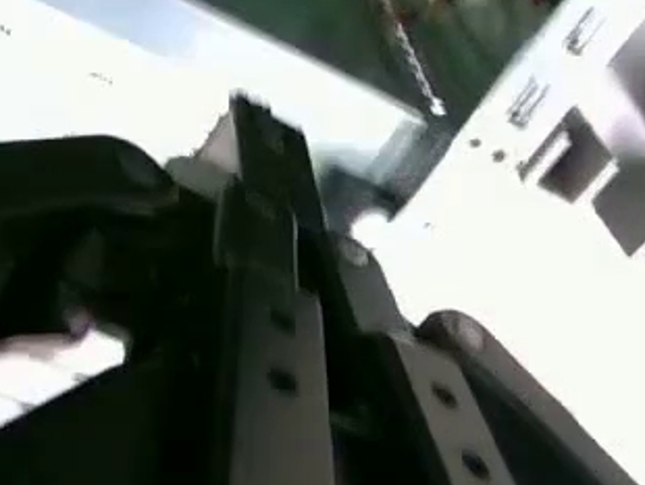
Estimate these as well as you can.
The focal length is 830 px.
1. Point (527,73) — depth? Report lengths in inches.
roughly 8.1 in
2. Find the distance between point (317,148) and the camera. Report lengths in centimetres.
roughly 22.8 cm
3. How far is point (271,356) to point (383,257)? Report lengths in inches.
roughly 5.8 in
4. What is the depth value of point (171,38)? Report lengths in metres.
roughly 0.206 m
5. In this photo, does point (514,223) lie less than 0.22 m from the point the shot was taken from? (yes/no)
no
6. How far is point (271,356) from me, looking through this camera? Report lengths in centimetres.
roughly 8.9 cm
